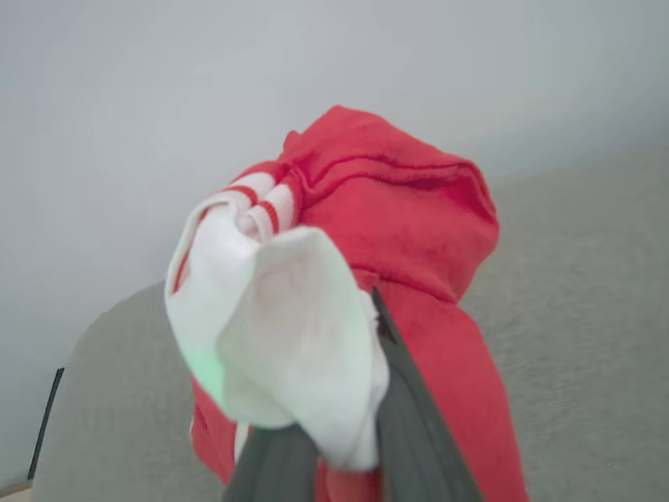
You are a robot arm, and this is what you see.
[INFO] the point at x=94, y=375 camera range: 30.2 centimetres
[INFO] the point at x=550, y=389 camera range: 21.5 centimetres
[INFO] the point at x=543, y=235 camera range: 29.2 centimetres
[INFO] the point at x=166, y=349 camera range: 29.9 centimetres
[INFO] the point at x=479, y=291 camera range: 26.9 centimetres
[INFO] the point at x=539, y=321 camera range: 24.4 centimetres
